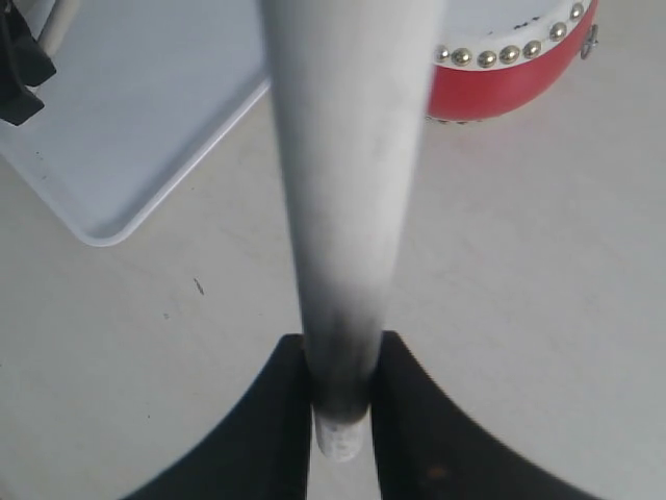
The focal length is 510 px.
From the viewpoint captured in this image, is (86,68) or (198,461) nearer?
(198,461)

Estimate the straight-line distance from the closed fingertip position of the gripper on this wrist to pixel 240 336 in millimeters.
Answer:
258

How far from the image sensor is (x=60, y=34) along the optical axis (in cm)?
41.5

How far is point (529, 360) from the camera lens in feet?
1.094

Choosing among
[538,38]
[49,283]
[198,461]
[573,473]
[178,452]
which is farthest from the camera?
[49,283]

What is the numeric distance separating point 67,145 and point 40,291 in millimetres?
114

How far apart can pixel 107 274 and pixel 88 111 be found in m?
0.129

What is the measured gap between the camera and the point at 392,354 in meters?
0.103

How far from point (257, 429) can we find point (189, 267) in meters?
0.313

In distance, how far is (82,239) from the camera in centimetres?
38.3

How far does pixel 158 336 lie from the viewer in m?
0.375

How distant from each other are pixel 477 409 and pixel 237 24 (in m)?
0.325

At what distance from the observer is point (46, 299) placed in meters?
0.393

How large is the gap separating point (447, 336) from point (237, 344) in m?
0.146

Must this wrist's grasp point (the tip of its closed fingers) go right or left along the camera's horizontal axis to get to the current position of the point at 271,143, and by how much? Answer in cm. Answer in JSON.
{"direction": "left", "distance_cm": 4.6}

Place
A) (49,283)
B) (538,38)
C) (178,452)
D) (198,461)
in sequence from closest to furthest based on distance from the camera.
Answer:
(198,461) < (538,38) < (178,452) < (49,283)

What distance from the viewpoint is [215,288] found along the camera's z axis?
14.67 inches

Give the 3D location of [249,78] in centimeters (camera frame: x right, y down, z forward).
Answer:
(-6.2, -11.3, 38.7)

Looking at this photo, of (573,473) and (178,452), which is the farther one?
(178,452)

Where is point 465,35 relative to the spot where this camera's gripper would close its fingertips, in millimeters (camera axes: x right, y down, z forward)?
(66, -131, 141)

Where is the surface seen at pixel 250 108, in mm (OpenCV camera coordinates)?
(-60, -90, 384)

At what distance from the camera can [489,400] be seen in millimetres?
334

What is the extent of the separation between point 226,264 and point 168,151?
9.8 cm

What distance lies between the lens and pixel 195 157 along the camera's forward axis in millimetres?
379

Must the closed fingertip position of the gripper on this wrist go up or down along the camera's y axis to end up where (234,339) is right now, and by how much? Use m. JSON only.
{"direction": "down", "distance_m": 0.044}

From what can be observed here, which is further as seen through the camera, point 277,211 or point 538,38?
point 277,211

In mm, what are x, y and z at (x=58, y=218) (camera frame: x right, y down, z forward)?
(-209, -9, 398)
